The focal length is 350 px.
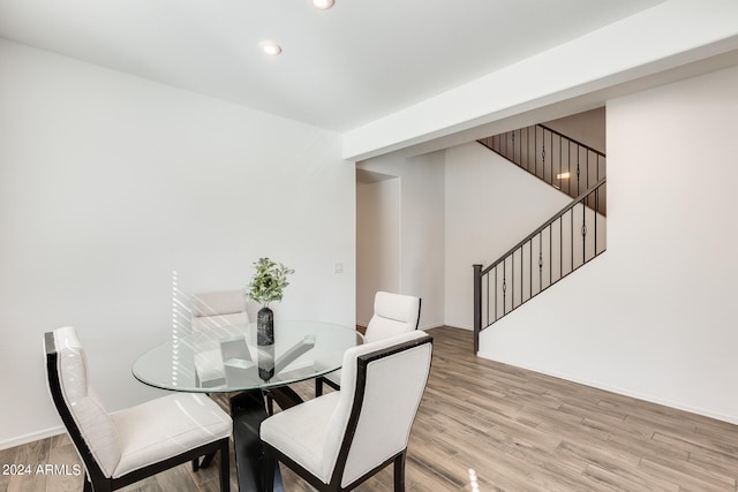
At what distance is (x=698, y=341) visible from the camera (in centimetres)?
284

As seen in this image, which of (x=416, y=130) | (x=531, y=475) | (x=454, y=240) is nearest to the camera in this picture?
(x=531, y=475)

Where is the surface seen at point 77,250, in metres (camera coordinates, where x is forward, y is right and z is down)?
(2.55, -2.13, 0.03)

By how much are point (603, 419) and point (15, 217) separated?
447 cm

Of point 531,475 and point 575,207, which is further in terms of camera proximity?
point 575,207

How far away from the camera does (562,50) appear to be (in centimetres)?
241

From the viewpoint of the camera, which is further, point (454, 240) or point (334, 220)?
point (454, 240)

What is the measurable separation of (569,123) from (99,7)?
5762mm

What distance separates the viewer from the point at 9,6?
203 centimetres

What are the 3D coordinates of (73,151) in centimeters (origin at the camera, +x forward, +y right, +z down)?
(255, -215, -69)

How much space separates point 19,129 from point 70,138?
27 cm

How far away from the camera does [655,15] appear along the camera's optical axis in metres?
2.03

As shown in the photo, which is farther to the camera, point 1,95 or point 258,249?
point 258,249

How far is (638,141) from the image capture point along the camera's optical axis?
3.16 metres

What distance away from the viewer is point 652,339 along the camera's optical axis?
3051 mm

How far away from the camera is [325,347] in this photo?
224 centimetres

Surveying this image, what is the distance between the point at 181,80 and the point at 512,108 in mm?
2693

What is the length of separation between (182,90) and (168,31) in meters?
0.89

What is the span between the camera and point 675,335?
9.65 ft

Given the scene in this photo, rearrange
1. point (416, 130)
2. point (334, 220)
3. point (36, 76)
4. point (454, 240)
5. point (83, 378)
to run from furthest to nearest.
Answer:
point (454, 240) → point (334, 220) → point (416, 130) → point (36, 76) → point (83, 378)

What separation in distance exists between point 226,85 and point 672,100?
12.5ft

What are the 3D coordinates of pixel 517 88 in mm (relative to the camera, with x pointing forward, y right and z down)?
(2645, 1120, -1194)

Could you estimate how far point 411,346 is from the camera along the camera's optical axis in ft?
4.65
